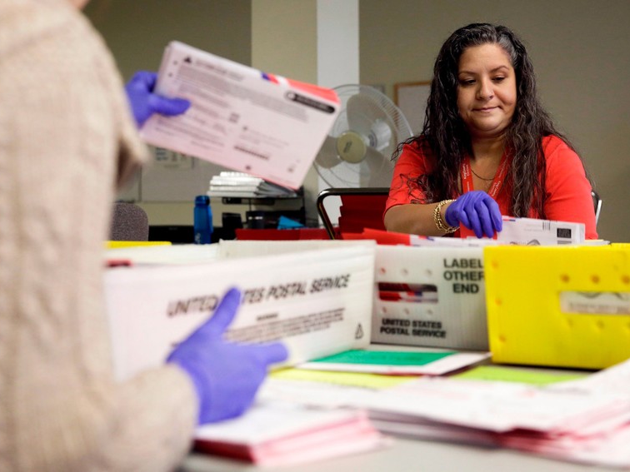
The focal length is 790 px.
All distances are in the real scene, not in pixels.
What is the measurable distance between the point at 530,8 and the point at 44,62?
4.88 meters

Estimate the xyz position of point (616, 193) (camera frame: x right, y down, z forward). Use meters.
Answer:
(1.87, -0.26, 4.86)

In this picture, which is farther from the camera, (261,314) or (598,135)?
(598,135)

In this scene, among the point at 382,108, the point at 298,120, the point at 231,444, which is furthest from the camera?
the point at 382,108

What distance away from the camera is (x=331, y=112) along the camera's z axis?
41.6 inches

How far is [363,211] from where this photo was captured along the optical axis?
309 centimetres

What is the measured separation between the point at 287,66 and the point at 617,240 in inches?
91.4

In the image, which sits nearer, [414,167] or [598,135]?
[414,167]

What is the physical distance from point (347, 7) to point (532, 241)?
3.22 metres

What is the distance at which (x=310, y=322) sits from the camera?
1130 millimetres

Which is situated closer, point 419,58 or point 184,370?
point 184,370

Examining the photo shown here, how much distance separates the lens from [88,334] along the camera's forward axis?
65 centimetres

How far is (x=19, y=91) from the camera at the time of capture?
0.63 meters

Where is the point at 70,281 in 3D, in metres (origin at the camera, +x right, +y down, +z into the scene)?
(-0.20, 0.04, 0.64)

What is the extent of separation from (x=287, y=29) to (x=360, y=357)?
3447mm

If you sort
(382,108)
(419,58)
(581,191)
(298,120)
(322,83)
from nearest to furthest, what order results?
(298,120) → (581,191) → (382,108) → (322,83) → (419,58)

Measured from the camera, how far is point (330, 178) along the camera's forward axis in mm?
3665

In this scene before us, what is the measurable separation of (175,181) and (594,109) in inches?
127

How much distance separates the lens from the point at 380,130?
11.8 feet

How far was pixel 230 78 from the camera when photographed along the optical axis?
1.03m

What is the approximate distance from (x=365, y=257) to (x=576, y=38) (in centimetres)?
422

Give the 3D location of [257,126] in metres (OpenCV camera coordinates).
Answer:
(-0.08, -0.15, 1.06)

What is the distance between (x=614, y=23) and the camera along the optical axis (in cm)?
480
